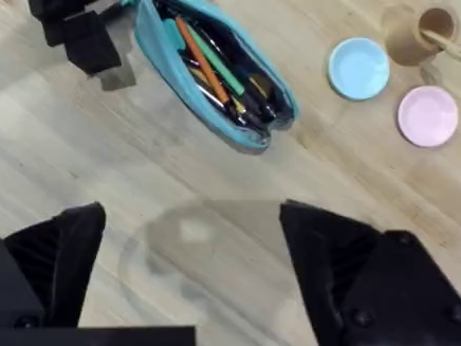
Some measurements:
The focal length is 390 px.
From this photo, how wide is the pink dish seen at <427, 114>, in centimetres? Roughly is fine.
8 centimetres
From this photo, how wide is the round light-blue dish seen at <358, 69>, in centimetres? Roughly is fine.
8 centimetres
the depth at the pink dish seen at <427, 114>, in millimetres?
505 millimetres
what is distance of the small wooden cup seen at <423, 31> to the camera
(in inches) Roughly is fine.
18 inches
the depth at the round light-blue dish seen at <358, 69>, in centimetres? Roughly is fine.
50 centimetres
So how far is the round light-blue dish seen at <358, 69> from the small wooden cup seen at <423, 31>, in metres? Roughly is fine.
0.08 metres
